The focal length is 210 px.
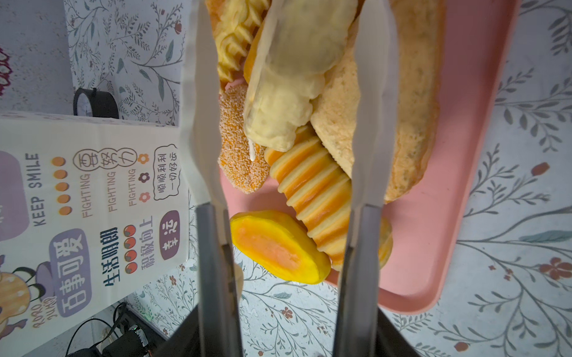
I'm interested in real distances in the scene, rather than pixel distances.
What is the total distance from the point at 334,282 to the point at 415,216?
0.101m

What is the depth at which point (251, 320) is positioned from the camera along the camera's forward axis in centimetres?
30.6

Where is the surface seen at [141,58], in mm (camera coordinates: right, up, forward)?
(-242, 189, 348)

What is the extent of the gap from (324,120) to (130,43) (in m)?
0.397

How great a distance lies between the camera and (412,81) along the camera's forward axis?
5.19 inches

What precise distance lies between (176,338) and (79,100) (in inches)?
20.92

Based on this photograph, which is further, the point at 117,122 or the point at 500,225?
the point at 117,122

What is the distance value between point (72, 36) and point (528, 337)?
826 mm

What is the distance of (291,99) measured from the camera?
0.136m

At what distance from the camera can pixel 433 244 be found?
18.0cm

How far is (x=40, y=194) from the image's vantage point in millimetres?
184

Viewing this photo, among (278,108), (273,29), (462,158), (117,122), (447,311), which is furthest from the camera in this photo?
(117,122)

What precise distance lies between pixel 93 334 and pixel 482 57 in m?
1.037

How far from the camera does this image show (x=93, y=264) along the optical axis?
0.733 ft

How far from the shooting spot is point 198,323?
2.55 inches

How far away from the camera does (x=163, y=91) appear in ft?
1.089

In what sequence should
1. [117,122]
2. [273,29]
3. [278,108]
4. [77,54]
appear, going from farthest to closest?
1. [77,54]
2. [117,122]
3. [278,108]
4. [273,29]

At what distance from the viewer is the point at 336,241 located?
17.7 centimetres

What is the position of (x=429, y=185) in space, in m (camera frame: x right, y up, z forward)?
(0.122, -0.006, 0.175)

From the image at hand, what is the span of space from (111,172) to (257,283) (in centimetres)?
21.7

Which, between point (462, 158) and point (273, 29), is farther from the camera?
point (462, 158)

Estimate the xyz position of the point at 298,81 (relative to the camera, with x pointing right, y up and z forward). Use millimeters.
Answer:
(8, 56, 128)
